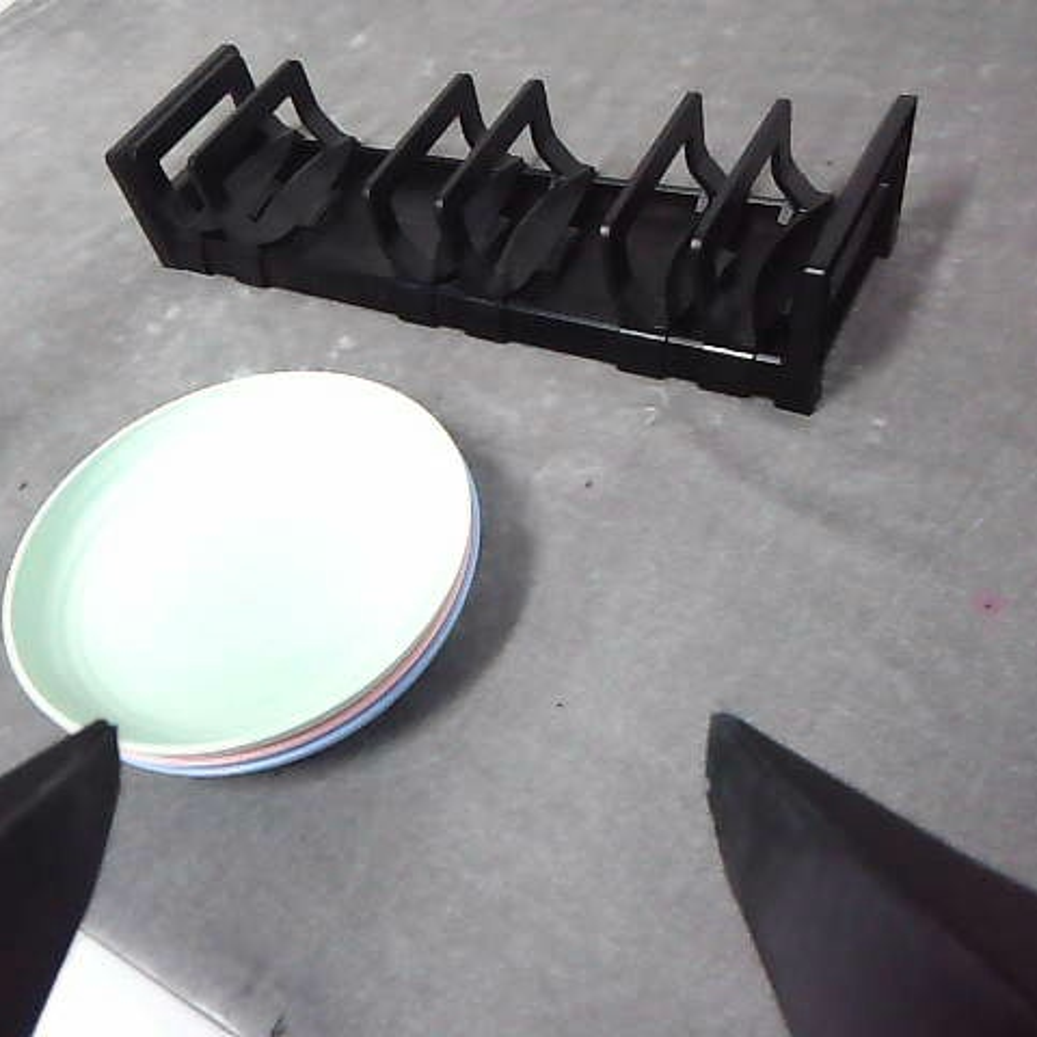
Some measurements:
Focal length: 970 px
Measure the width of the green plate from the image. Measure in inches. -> It measures about 7.8 in.
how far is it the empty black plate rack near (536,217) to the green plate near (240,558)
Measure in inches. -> About 9.3 in apart.
